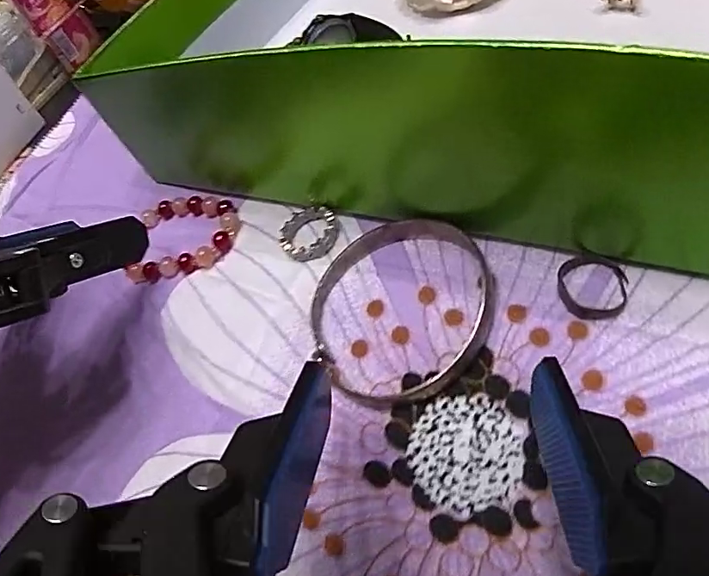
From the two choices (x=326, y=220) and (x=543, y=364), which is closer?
(x=543, y=364)

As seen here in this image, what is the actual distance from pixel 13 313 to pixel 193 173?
11.1 cm

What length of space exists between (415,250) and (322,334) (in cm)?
4.1

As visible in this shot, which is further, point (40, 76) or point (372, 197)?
point (40, 76)

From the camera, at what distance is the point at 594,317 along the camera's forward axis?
135 mm

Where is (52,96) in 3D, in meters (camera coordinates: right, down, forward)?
(-0.318, -0.183, 0.454)

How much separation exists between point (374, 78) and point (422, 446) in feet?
0.313

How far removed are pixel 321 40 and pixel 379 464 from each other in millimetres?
184

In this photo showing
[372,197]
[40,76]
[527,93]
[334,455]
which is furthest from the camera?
[40,76]

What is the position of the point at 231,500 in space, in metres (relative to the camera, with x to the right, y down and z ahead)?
(-0.021, 0.035, 0.080)

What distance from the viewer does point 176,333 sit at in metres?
0.195

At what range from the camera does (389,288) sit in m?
0.169

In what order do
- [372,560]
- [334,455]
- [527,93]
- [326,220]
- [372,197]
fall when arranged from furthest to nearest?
[326,220], [372,197], [334,455], [372,560], [527,93]

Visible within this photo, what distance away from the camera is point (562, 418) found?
94mm

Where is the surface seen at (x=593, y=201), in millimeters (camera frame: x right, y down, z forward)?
(60, -21, 124)

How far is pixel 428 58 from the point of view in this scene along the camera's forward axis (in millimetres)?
109

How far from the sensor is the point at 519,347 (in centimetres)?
14.1

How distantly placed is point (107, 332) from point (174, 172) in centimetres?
7.9

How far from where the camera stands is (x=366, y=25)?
0.227 m

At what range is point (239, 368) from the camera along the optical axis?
0.175 metres

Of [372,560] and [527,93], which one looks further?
[372,560]

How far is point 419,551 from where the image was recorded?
0.400ft

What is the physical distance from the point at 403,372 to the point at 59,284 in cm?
12.1
